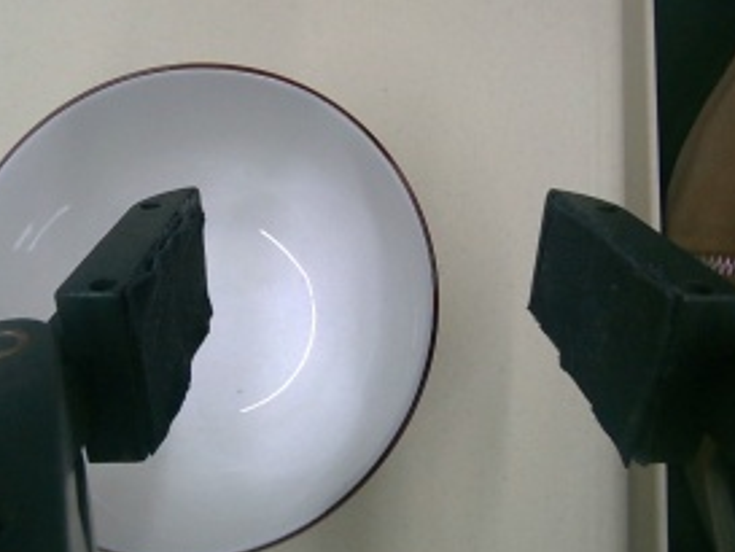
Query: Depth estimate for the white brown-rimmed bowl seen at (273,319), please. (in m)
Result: Its depth is about 0.197 m.
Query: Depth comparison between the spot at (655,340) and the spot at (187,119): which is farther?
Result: The spot at (187,119) is further.
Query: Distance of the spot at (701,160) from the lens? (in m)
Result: The depth is 0.227 m.
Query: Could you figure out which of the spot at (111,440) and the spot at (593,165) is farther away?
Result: I'd go with the spot at (593,165).
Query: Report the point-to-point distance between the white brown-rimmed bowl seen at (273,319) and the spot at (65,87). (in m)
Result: Estimated: 0.120 m.
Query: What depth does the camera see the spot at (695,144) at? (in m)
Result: Its depth is about 0.231 m.
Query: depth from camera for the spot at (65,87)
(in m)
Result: It's about 0.212 m away.
